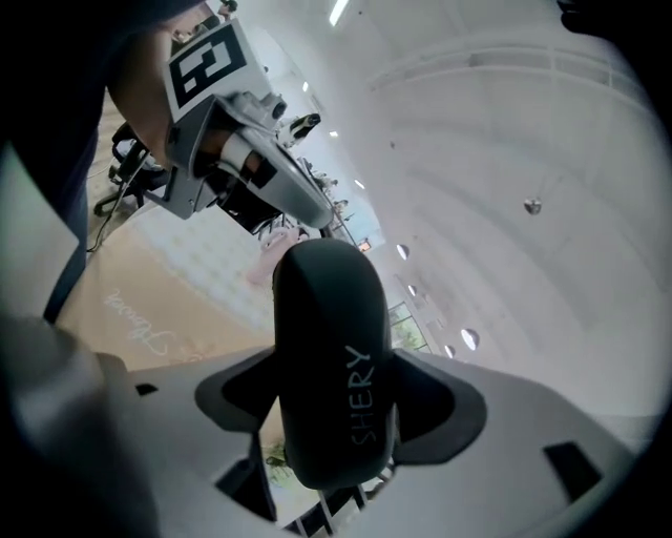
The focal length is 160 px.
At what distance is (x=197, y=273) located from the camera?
360 millimetres

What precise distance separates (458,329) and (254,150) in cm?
808.5

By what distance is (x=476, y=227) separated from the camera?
289.1cm

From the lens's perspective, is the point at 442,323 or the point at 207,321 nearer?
the point at 207,321

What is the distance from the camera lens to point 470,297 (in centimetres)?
423.0

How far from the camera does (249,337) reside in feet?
1.372

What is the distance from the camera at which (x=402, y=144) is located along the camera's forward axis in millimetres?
3518

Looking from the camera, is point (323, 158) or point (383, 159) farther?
point (323, 158)

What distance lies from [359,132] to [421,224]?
3699mm

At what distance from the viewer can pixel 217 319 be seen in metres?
0.356

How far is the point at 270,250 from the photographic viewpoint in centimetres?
48.8

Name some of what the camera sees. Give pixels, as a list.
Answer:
- black glasses case [331, 358]

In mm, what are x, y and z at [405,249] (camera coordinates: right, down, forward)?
(2157, -628, 4777)

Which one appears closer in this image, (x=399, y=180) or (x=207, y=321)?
(x=207, y=321)

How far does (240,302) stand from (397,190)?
5.462 m

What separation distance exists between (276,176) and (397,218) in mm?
6022

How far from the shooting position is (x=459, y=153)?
2.175m

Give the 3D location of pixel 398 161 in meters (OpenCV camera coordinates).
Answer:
(1.777, -3.170, 3.952)
